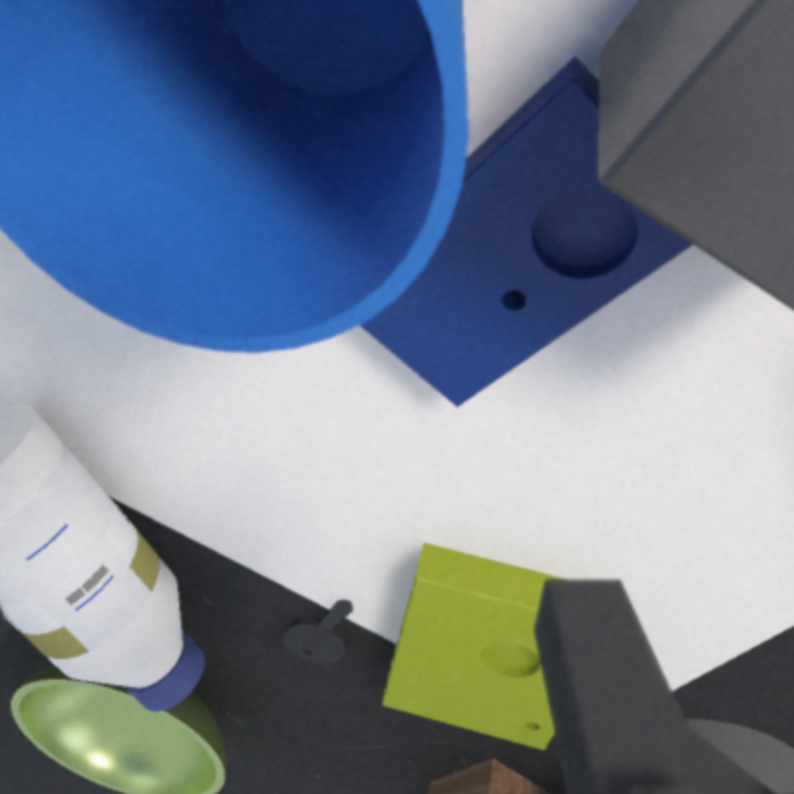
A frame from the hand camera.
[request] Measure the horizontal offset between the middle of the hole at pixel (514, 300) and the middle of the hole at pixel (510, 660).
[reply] 14.6 cm
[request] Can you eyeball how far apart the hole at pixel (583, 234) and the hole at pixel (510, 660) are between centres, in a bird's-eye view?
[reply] 16.4 cm
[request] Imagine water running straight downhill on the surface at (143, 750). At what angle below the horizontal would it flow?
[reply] 47°
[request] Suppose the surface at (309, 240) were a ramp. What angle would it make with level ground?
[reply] 82°
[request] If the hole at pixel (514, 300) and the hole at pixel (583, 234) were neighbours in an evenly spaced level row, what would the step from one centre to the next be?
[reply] 2.3 cm
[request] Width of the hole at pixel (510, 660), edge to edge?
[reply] 2.1 cm
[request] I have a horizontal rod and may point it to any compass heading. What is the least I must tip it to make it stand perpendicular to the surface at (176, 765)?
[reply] 37°
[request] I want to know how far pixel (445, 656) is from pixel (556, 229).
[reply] 16.8 cm
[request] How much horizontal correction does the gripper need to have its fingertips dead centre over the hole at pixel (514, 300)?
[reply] 3.4 cm
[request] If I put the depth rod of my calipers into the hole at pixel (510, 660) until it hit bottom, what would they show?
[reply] 0.4 cm
